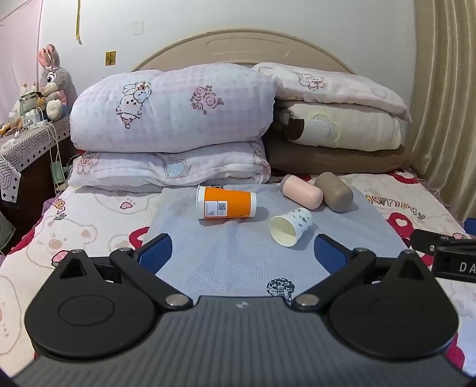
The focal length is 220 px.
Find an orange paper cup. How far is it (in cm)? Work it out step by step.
Pixel: (225, 201)
Opposite edges: (196, 202), (256, 202)
Size in the image = 256 − 196 = 60 px
Physical size ≈ 13.1 cm
Distance = focal length × physical size / size in the image = 220 × 13.1 / 60 = 48.0 cm
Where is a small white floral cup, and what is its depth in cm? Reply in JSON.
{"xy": [291, 226], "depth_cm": 41.6}
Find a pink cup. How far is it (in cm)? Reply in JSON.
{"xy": [301, 190], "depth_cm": 55.1}
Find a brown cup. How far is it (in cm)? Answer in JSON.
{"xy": [335, 192], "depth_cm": 51.9}
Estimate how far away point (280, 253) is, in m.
0.425
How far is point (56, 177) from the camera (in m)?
0.937
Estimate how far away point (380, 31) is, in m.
0.855
